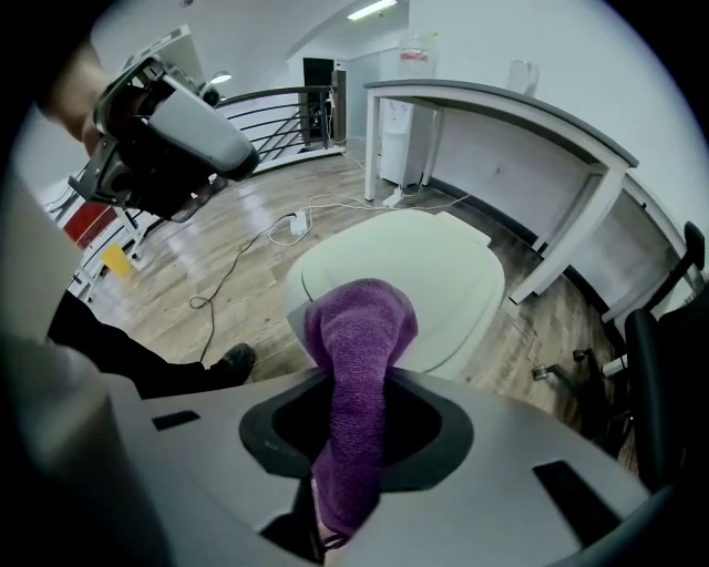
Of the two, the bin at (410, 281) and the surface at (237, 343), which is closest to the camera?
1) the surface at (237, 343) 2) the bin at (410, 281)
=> 2)
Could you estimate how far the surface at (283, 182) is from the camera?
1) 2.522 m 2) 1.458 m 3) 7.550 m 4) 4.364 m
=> 2)
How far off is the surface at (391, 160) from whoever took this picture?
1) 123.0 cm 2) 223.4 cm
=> 1)
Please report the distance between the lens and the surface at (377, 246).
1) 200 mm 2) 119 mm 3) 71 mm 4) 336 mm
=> 1)
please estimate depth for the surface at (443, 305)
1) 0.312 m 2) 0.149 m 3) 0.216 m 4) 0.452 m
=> 2)
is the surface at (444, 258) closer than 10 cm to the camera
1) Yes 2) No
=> 2)
